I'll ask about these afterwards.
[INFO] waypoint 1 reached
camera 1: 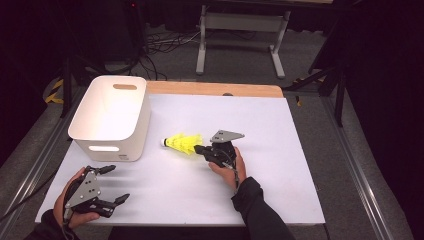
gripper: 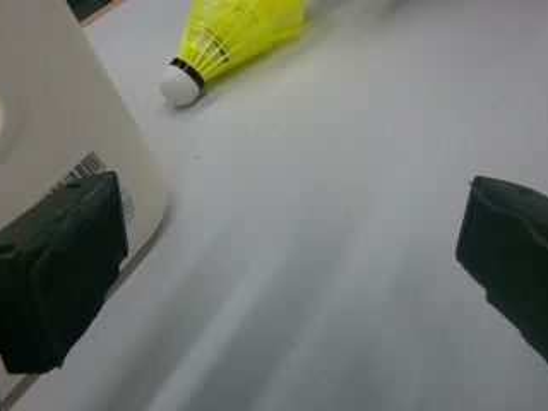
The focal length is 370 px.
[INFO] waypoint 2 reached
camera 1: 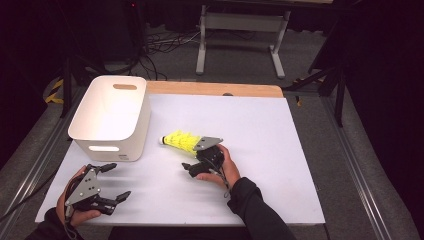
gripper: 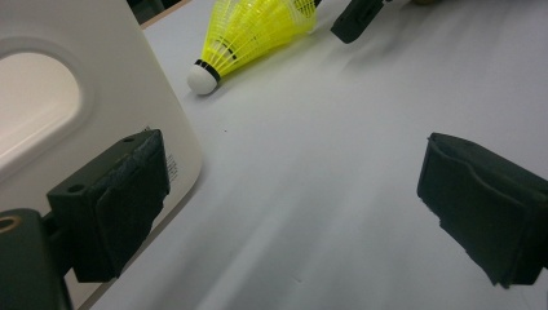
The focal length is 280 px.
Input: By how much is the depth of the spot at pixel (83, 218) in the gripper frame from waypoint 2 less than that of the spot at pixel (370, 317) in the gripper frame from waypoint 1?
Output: 71 mm
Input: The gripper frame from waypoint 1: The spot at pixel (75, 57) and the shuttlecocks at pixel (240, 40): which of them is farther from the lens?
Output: The shuttlecocks at pixel (240, 40)
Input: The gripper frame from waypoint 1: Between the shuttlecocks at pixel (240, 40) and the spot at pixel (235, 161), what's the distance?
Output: 97 mm
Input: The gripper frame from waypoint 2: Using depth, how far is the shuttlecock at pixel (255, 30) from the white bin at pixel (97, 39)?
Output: 167 mm
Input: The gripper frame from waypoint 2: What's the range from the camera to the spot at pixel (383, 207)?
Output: 146 mm
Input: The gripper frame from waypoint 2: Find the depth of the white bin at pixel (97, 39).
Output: 105 mm
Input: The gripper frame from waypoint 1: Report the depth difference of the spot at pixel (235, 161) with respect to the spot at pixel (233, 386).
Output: 77 mm
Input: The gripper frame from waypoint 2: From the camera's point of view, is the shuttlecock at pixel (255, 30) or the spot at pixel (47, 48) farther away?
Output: The shuttlecock at pixel (255, 30)
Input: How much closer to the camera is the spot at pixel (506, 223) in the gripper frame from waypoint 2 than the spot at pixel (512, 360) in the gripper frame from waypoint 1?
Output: 55 mm
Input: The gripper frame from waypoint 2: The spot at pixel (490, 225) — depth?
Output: 65 mm
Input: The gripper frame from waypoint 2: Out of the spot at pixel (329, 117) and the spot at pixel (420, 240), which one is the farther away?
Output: The spot at pixel (329, 117)
